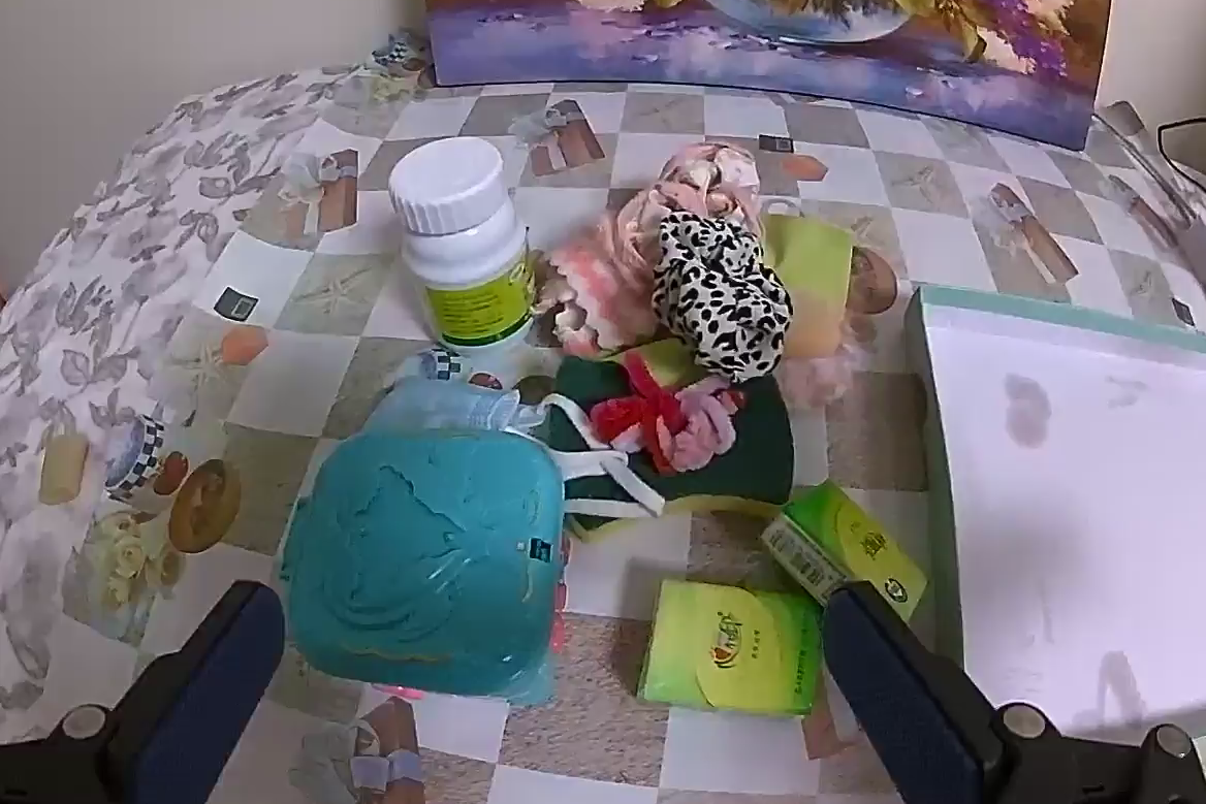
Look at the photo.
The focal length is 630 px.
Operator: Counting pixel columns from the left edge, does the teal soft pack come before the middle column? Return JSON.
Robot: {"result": "yes"}
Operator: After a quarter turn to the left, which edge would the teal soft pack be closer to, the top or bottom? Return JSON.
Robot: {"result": "bottom"}
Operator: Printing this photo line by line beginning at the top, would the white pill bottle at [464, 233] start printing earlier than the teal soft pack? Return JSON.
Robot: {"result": "yes"}
